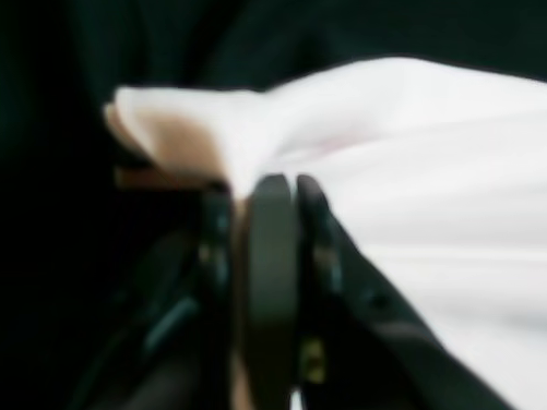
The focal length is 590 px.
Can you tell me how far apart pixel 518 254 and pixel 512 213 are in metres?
0.012

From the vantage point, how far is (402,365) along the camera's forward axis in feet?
0.237

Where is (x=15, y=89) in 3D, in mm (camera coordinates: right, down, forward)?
(-98, -43, 225)

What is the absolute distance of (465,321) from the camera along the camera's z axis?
6.60 inches

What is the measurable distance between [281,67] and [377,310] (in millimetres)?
165

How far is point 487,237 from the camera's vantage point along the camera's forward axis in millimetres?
169

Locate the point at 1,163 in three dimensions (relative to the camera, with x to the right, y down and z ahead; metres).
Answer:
(-0.101, -0.015, 0.218)

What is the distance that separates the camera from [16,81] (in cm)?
22.6

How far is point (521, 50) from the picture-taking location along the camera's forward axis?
0.735 feet

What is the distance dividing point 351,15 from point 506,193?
4.04 inches

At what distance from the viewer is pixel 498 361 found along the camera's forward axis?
0.168 metres

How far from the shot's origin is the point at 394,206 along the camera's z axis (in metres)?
0.165

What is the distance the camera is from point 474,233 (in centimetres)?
16.9

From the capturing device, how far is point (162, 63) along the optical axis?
0.775ft

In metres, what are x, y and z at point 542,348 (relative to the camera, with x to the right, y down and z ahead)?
(0.076, 0.041, 0.168)
